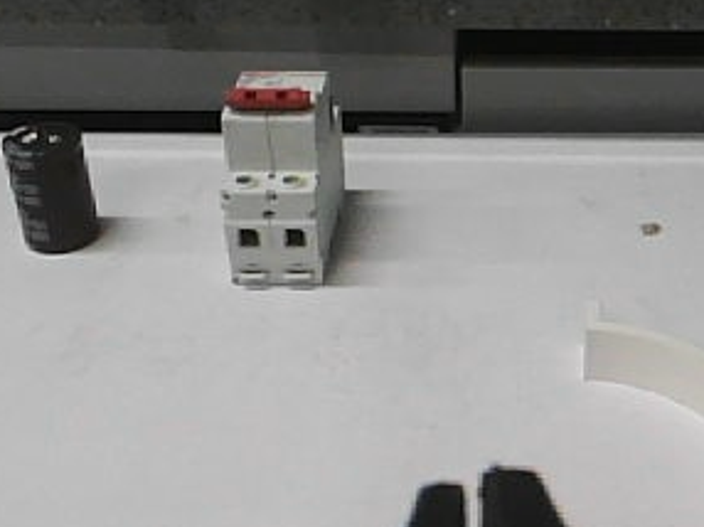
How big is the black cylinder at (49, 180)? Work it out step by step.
True span ≈ 5.2 cm
Edges: (38, 123), (63, 251)
Span in pixels = √((63 − 38)² + (251 − 123)²) = 130 px
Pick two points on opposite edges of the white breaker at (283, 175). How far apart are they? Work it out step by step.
True span ≈ 8.1 cm
Edges: (283, 72), (283, 284)
Span in pixels = 284 − 72 = 212 px
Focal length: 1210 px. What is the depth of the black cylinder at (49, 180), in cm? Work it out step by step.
Distance from the camera = focal length × true span / span in pixels = 1210 × 5.2 / 130 = 48.4 cm
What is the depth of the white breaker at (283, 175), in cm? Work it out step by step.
Distance from the camera = focal length × true span / span in pixels = 1210 × 8.1 / 212 = 46.2 cm
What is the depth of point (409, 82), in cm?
57.4
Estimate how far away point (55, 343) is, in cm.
44.1
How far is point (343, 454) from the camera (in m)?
0.39
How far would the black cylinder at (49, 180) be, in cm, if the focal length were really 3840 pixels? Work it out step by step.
Distance from the camera = focal length × true span / span in pixels = 3840 × 5.2 / 130 = 153.6 cm
